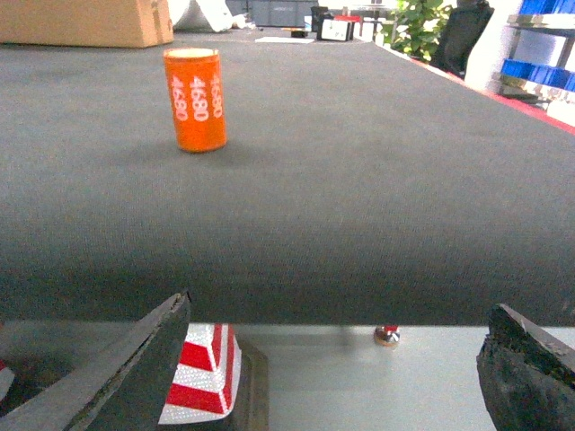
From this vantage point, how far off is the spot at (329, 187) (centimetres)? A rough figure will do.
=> 28 centimetres.
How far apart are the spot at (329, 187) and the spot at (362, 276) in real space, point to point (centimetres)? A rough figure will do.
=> 8 centimetres.
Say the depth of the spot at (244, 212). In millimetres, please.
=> 250 millimetres.
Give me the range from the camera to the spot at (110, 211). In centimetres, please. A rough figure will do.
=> 25 centimetres.
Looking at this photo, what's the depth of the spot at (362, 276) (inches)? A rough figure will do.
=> 9 inches.
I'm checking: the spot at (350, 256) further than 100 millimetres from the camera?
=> Yes.
